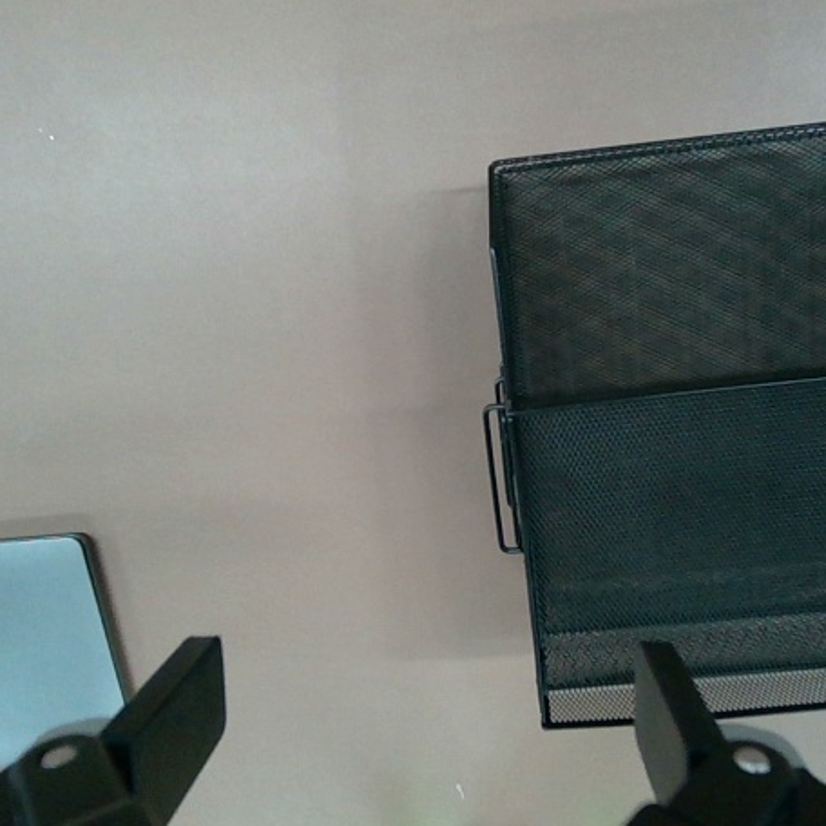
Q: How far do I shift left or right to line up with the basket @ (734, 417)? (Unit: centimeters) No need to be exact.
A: 20 cm right
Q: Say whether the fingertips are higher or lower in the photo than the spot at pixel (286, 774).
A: higher
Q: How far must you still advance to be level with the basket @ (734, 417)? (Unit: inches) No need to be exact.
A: 14 in
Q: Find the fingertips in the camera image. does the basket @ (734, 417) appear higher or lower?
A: higher
